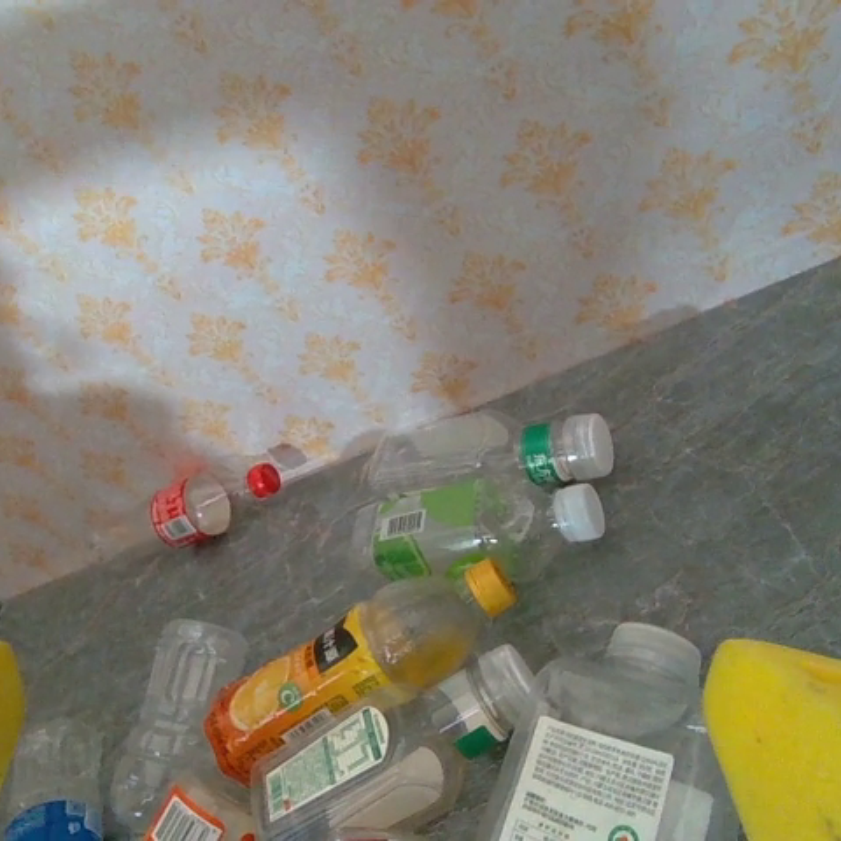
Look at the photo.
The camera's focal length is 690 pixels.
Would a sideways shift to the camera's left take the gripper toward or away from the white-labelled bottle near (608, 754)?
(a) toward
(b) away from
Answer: (b) away from
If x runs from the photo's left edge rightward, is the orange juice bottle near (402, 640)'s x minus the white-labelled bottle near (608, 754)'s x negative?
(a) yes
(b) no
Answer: (a) yes
